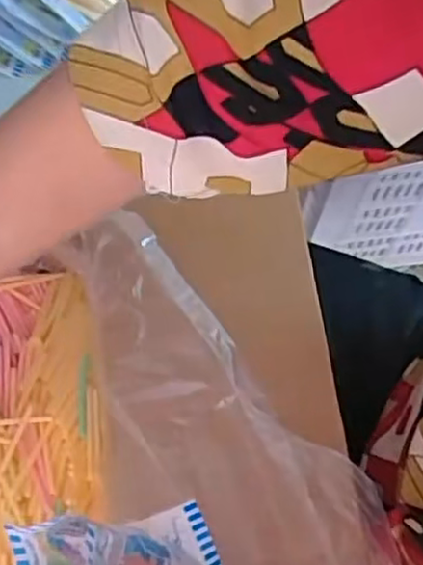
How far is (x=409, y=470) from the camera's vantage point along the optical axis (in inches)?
13.96

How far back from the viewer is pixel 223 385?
0.371 metres

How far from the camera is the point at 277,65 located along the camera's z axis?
0.849 feet

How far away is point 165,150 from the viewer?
0.295m

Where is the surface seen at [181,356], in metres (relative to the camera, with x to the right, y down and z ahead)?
(-0.017, 0.042, 0.375)

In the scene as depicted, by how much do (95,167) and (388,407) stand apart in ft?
1.032

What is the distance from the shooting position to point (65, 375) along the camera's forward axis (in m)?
0.436

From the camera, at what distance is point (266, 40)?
0.255 m

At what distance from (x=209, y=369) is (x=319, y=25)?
0.192 m

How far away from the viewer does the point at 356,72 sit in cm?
24.6

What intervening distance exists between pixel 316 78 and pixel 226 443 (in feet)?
0.633

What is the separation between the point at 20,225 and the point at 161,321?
0.105 m

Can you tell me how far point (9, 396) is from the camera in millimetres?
438

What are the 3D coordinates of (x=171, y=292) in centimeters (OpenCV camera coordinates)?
(-2.3, 0.7, 38.4)

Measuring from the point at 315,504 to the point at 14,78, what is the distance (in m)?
0.362

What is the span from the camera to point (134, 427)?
13.95 inches

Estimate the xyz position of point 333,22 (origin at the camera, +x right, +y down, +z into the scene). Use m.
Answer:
(0.040, -0.084, 0.239)
